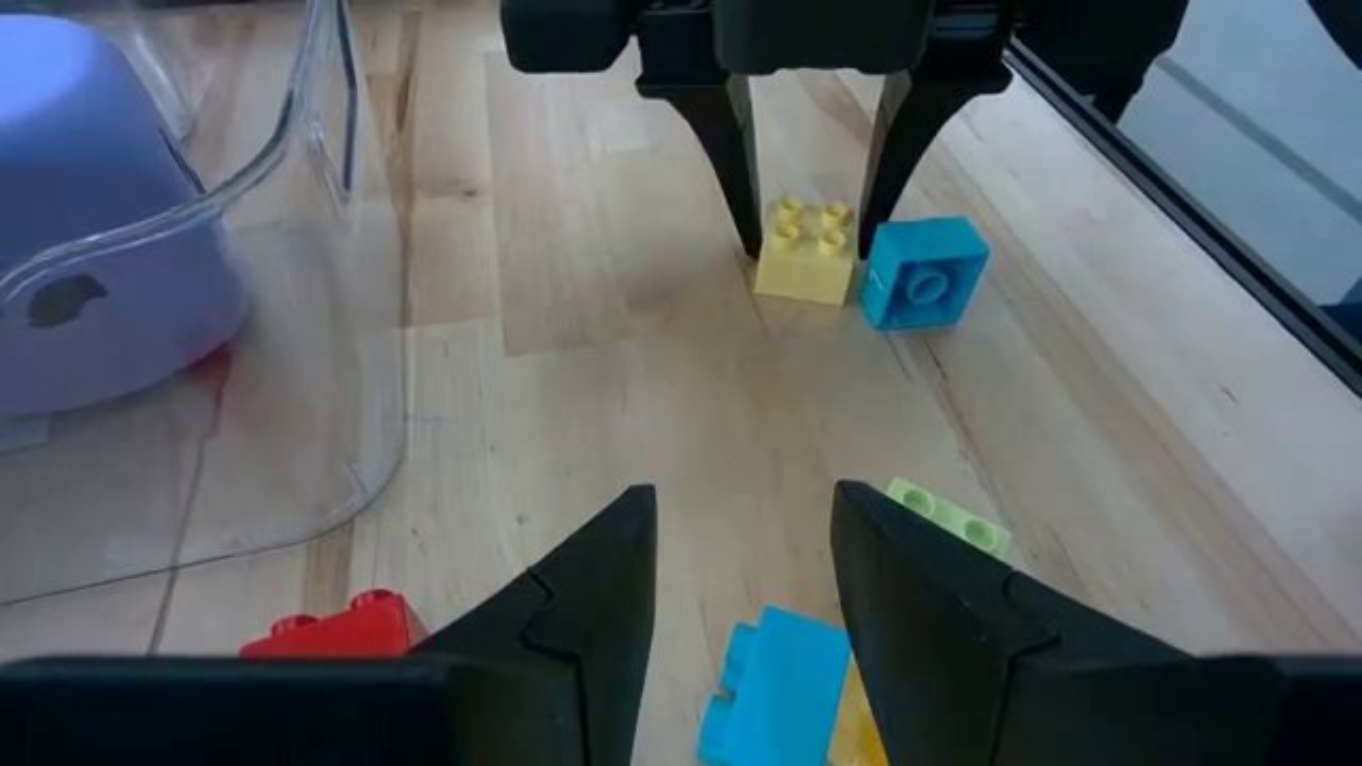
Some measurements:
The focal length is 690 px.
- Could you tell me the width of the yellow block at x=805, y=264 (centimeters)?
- 3.0 cm
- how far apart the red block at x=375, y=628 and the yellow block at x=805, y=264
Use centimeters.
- 16.8 cm
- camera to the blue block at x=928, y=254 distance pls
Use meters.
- 0.218 m
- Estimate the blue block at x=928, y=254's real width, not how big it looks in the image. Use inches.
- 1.4 in
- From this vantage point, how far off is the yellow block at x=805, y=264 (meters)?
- 0.235 m
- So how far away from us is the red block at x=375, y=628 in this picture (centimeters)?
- 13.9 cm
